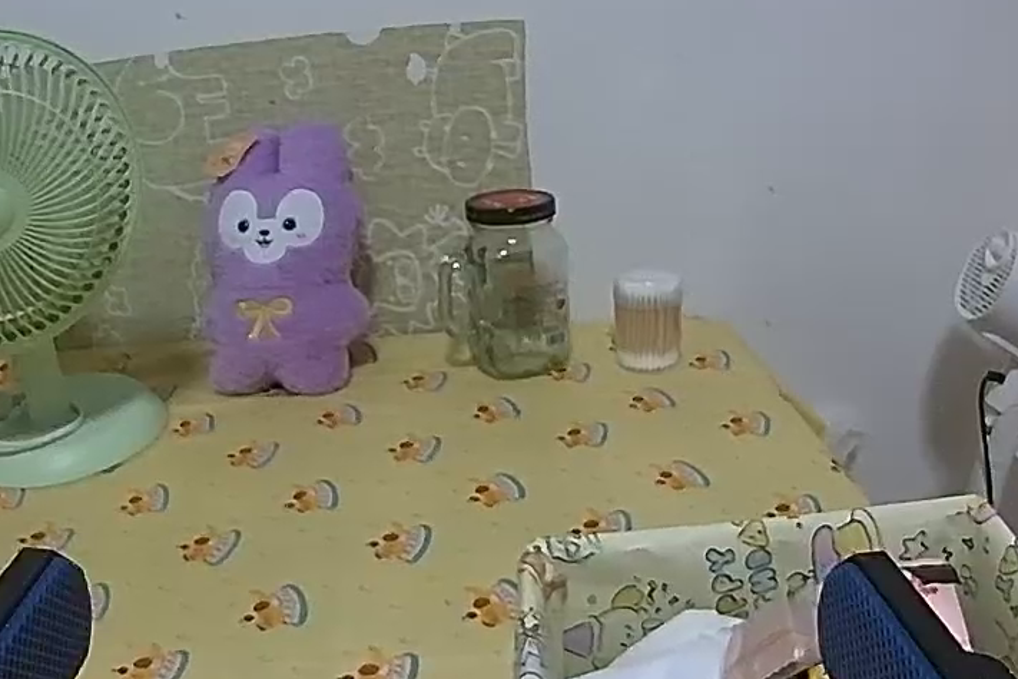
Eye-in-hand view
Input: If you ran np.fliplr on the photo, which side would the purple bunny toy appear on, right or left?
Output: right
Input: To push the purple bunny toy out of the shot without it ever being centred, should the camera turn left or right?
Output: right
